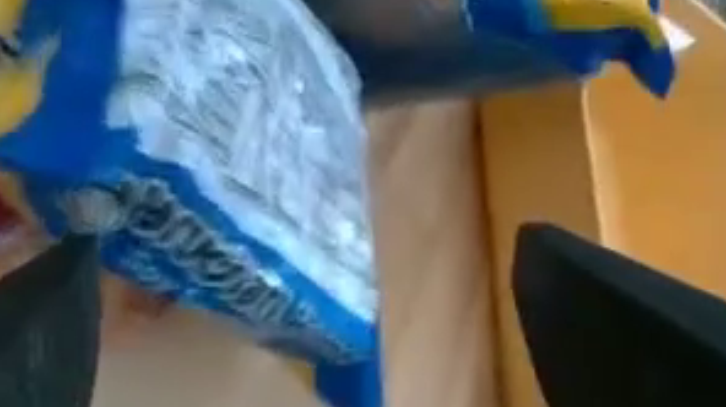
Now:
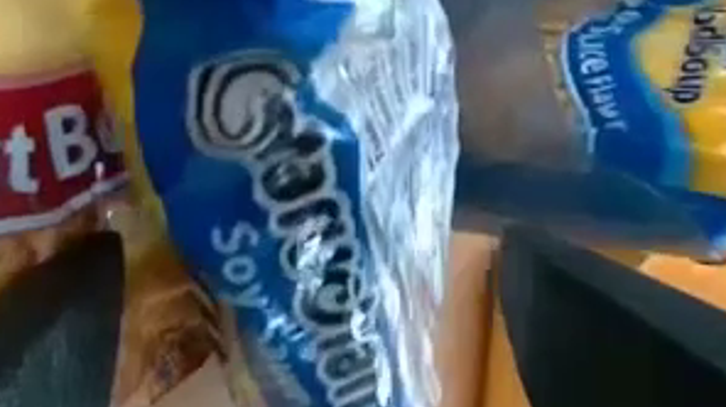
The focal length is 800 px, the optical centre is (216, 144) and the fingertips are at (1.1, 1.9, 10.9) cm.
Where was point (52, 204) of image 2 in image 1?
[6, 229]
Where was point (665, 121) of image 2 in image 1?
out of view
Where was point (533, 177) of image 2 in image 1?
[428, 56]
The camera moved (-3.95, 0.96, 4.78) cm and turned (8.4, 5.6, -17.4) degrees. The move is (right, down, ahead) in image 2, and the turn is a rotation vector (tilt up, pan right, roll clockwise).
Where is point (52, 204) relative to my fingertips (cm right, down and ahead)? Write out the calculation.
Same point in image 1: (6, 229)
Lens distortion: small
Without the rotation = (6, 229) rotated by (-8.4, -5.6, 17.4) degrees = (-120, 270)
Shift in x = -120 - 52 = -172 px
Pixels from centre = -120 - 216 = -336 px
Depth = (focal length * move right - pixels from centre * move ahead) / shift = (800 * (-3.95) - (-336) * 4.78) / (-172) = (-3160 - (-1606.08)) / (-172) = -1553.92 / (-172) = 9.0 cm
Right of the camera = (x - centre x) * depth / focal length = (52 - 216) * 9.0 / 800 = -1.8 cm
Down from the camera = (y - centre y) * depth / focal length = (204 - 144) * 9.0 / 800 = 0.7 cm
From the fingertips = (right, down, depth) - fingertips = (-1.8, 0.7, 9.0) - (1.1, 1.9, 10.9) = (-2.9, -1.2, -1.9) cm
Between the fingers? maybe
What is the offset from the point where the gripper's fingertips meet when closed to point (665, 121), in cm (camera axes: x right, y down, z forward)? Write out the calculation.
Same point in image 1: out of view, so can't triangulate
Estimated depth ~ 19.6 cm
Right of the camera = (x - centre x) * depth / focal length = (665 - 216) * 19.6 / 800 = 11.0 cm
Down from the camera = (y - centre y) * depth / focal length = (121 - 144) * 19.6 / 800 = -0.6 cm
From the fingertips = (right, down, depth) - fingertips = (11.0, -0.6, 19.6) - (1.1, 1.9, 10.9) = (9.9, -2.5, 8.7) cm
Between the fingers? no
